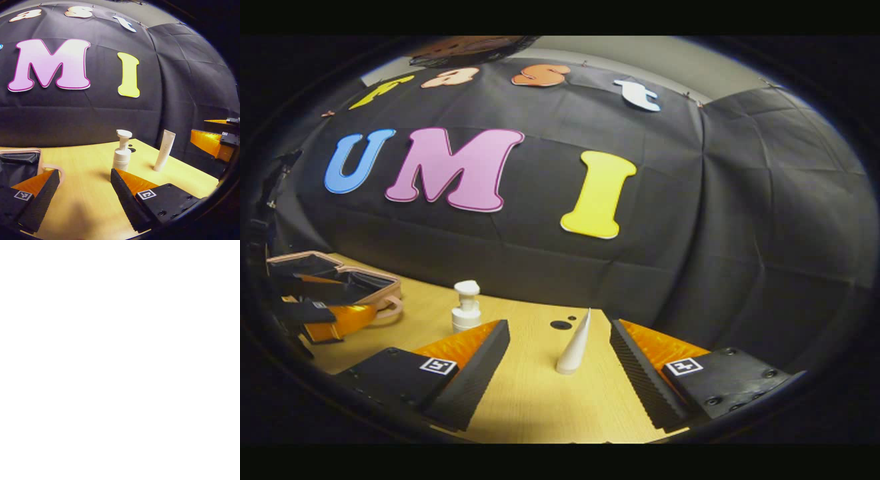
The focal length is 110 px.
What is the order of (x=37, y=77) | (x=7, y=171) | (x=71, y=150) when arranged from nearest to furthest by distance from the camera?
(x=7, y=171), (x=37, y=77), (x=71, y=150)

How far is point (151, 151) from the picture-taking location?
561mm

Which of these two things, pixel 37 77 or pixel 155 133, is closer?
pixel 37 77

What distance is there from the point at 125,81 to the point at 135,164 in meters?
0.467

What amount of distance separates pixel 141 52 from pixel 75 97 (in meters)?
0.604

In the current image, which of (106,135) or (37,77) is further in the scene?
(106,135)

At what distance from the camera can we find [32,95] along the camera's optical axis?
324 millimetres

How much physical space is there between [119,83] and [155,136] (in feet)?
1.844

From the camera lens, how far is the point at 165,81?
76.1cm

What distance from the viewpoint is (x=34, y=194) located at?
49 millimetres

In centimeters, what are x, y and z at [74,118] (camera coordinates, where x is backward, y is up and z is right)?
(-46.1, 0.7, -20.4)

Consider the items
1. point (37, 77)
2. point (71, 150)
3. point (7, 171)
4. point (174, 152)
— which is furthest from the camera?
point (174, 152)

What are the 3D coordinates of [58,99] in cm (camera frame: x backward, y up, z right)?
(-39.3, 10.2, -25.4)

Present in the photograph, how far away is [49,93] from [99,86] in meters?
0.231

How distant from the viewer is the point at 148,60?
2.205 ft

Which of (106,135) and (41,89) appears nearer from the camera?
(41,89)

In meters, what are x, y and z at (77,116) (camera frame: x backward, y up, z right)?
(-0.464, 0.020, -0.192)

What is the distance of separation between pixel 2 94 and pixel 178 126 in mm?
1086

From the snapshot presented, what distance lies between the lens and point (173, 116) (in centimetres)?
76.4

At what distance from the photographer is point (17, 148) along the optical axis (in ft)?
1.172

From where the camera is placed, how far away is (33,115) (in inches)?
14.03

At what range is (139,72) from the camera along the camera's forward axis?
61.7 centimetres

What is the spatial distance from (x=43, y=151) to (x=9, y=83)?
16.02 inches
